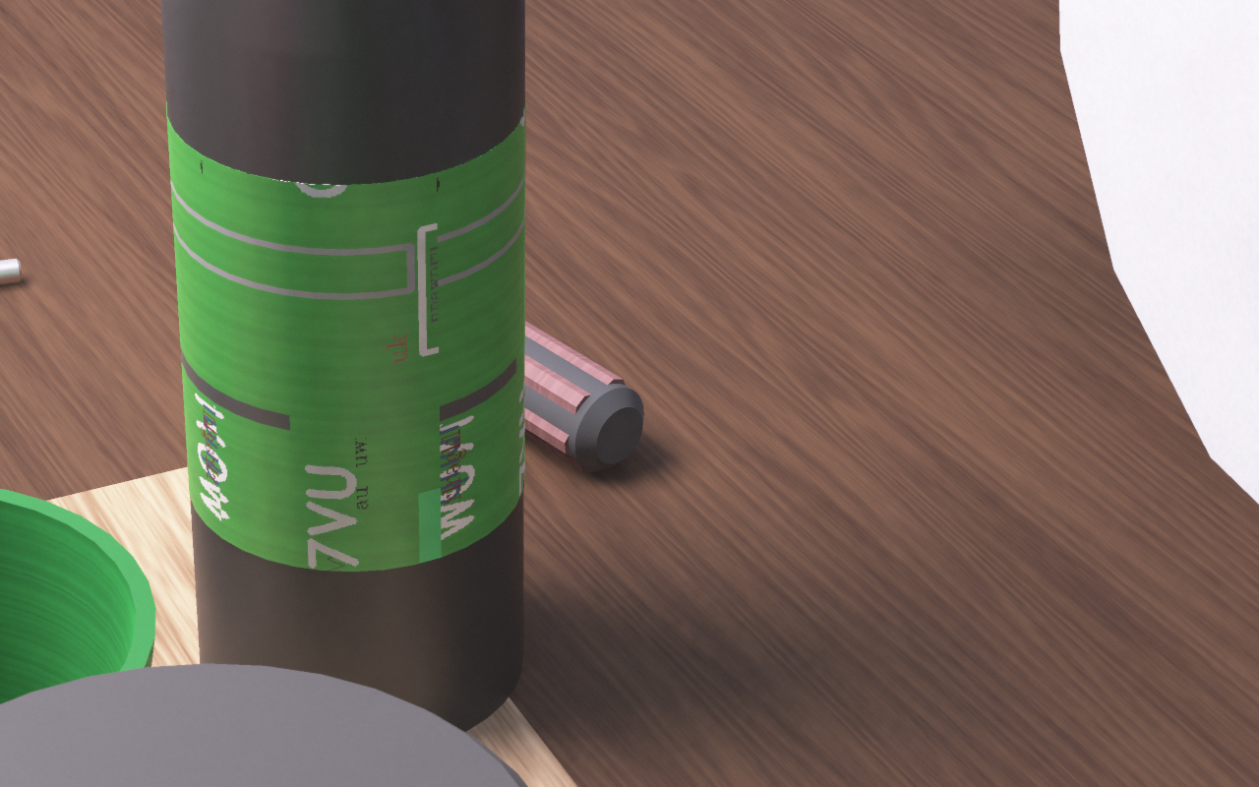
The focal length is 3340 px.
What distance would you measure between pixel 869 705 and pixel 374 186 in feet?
0.478

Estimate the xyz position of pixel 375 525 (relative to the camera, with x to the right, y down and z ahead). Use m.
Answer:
(-0.043, 0.023, 0.571)

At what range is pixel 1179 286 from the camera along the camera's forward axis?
0.348 metres

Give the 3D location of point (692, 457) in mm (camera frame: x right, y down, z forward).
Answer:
(13, 13, 684)

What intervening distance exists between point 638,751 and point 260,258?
0.119 metres

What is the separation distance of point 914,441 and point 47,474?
0.581 feet

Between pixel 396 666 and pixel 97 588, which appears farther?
pixel 396 666

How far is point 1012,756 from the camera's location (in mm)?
601

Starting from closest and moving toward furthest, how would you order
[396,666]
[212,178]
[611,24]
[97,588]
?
[97,588], [212,178], [396,666], [611,24]

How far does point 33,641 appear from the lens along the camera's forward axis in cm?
52.2

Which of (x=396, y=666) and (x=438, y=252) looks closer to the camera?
(x=438, y=252)

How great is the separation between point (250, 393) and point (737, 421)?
160 millimetres

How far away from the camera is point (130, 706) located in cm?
36.4

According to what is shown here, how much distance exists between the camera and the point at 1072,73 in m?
0.360

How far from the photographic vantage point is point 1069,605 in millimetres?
642

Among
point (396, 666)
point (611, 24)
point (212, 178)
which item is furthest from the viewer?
point (611, 24)

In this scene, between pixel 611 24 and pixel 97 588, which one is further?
pixel 611 24

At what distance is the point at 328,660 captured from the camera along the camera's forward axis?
0.585m

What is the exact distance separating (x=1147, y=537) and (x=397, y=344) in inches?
7.15

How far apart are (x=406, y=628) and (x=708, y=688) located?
64 mm

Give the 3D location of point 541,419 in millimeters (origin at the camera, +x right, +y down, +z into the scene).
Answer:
(-18, 5, 674)

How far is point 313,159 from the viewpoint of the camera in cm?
53.4

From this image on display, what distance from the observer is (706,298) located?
0.740 m
